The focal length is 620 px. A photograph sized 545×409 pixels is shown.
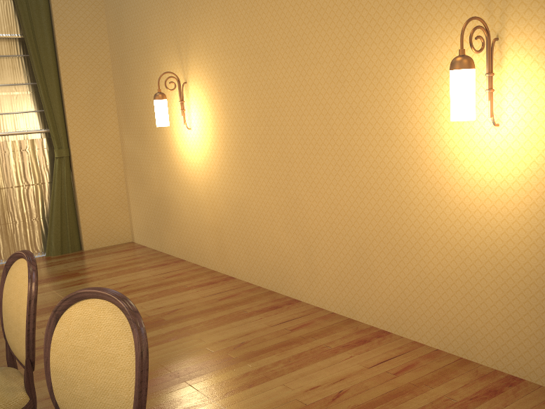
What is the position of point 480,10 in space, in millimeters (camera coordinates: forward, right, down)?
(2989, 1009, -937)

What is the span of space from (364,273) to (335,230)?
37cm

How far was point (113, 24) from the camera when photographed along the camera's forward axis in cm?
671

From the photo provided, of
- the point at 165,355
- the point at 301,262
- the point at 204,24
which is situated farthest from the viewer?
the point at 204,24

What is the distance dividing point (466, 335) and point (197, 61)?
10.7ft

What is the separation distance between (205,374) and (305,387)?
60 centimetres

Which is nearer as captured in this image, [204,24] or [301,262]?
[301,262]

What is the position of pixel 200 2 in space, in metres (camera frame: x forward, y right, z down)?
(5.17, -0.59, -1.65)

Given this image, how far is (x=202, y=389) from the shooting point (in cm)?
329

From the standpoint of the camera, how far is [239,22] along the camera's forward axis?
474 cm

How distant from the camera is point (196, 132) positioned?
5.57 metres

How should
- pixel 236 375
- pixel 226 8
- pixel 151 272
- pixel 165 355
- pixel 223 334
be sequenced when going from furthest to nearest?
pixel 151 272, pixel 226 8, pixel 223 334, pixel 165 355, pixel 236 375

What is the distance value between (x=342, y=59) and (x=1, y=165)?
4.27 meters

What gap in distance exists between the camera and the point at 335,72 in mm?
3924

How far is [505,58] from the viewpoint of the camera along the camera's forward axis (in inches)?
115

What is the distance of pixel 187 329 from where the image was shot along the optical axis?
4211 mm

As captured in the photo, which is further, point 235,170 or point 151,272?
point 151,272

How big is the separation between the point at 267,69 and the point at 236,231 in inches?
56.4

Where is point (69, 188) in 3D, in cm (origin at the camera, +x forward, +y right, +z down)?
(683, -219, -17)

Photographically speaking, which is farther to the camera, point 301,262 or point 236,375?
point 301,262

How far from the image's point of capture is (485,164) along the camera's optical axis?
3095 millimetres

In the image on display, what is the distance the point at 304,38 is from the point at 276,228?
4.69 feet

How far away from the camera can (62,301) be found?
6.29ft
